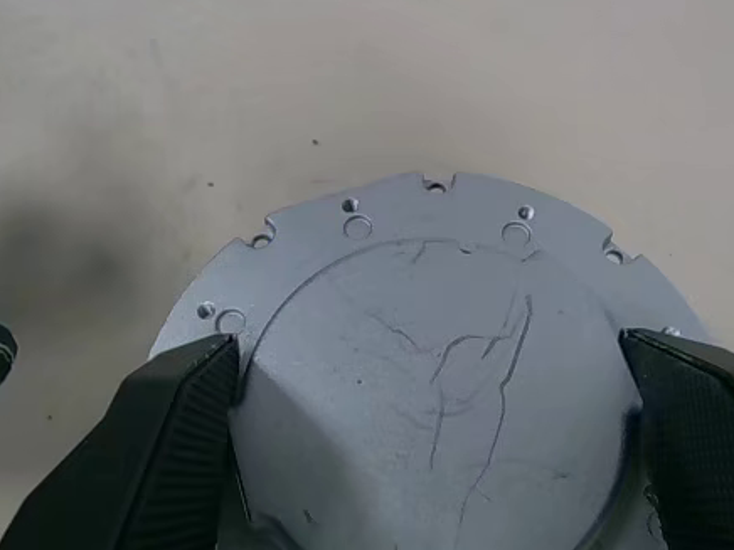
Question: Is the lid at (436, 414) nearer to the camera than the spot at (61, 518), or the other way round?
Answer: the spot at (61, 518)

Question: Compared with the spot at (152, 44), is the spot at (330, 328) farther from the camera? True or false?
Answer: false

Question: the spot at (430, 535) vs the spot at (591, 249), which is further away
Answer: the spot at (591, 249)

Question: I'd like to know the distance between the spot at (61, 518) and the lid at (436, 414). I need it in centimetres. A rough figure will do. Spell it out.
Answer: five centimetres

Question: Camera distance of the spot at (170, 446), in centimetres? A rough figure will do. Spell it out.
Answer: seven centimetres

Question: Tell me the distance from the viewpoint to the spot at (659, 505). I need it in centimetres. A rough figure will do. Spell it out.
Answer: nine centimetres

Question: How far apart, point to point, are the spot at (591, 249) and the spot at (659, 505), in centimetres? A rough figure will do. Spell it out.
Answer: four centimetres

